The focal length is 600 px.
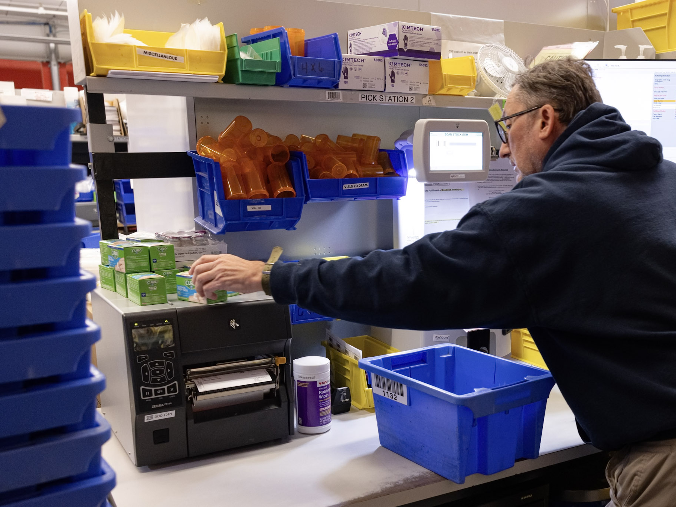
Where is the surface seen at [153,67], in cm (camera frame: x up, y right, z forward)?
(52, -52, 167)

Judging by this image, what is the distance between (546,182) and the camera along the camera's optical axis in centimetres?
129

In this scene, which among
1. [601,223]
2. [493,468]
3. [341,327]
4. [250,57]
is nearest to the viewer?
[601,223]

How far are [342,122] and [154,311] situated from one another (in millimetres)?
1124

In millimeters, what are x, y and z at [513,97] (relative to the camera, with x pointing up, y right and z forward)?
(421, 474, 1623)

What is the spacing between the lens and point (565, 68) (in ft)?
5.05

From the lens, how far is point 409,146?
2.23m

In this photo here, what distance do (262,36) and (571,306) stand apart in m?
1.28

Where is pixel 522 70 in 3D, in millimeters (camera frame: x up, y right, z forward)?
(752, 756, 2461)

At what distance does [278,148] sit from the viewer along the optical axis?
1998mm

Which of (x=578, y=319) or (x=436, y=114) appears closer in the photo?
(x=578, y=319)

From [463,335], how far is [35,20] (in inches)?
323

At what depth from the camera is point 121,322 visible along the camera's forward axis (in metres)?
1.56

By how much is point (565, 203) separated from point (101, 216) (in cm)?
139

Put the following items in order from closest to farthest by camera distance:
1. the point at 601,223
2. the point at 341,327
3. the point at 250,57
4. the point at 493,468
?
1. the point at 601,223
2. the point at 493,468
3. the point at 250,57
4. the point at 341,327

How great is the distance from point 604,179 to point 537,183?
14 cm

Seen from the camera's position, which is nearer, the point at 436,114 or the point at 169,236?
the point at 169,236

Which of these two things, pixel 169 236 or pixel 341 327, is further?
pixel 341 327

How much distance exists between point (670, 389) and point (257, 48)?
59.1 inches

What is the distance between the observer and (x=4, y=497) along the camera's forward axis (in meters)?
0.94

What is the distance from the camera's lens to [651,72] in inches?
97.3

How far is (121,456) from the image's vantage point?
1.68 meters

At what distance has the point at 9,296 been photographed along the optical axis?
2.90 feet
